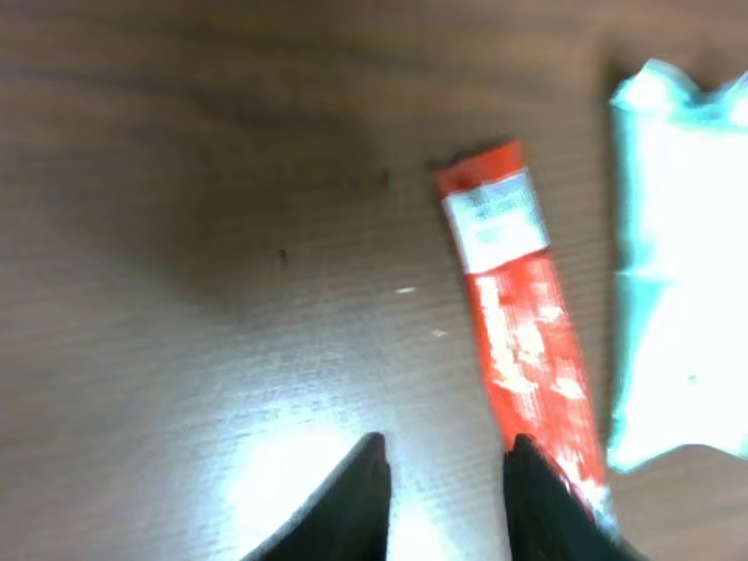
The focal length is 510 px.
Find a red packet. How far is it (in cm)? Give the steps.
Pixel: (529, 349)
Edge pixels: (481, 154), (554, 462)
Size in pixels = sqrt((554 - 481)^2 + (462 - 154)^2) = 317 px
Physical size: about 10.1 cm
Depth = focal length * physical size / size in pixels = 510 * 10.1 / 317 = 16.2 cm
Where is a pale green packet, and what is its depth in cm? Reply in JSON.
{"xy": [740, 155], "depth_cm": 14.8}
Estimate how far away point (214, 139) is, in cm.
13.2
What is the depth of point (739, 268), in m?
0.16
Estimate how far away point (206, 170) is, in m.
0.13
